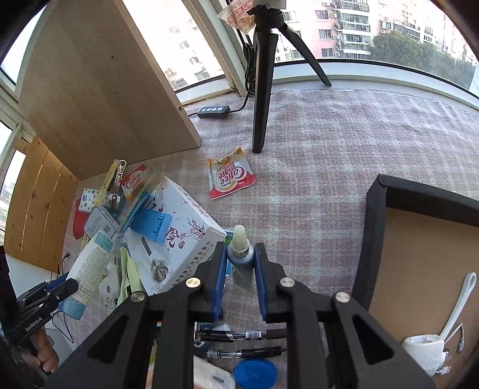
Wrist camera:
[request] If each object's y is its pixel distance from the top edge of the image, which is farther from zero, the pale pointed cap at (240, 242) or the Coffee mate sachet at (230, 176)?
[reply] the pale pointed cap
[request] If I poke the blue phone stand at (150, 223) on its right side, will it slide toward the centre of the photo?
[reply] no
